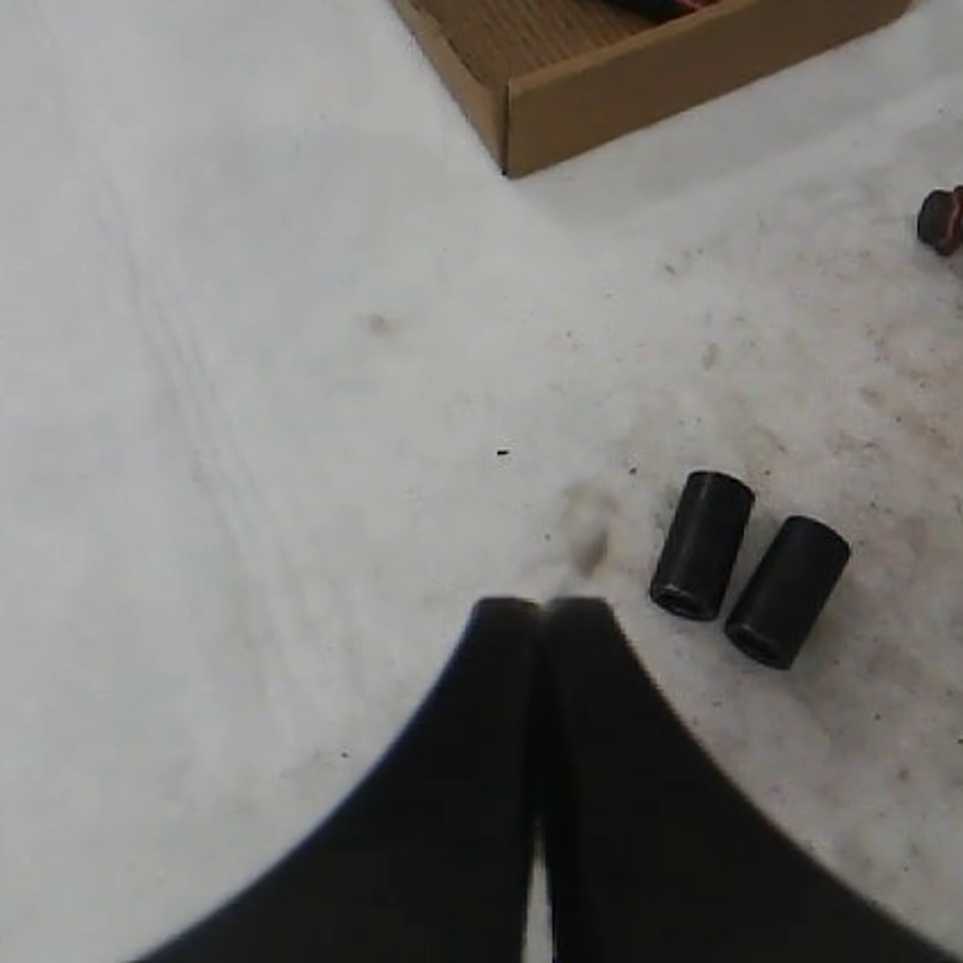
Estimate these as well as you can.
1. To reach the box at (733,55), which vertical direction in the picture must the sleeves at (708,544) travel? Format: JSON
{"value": "up"}
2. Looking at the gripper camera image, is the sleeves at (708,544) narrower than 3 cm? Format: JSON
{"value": true}
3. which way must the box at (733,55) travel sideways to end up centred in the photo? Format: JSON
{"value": "left"}
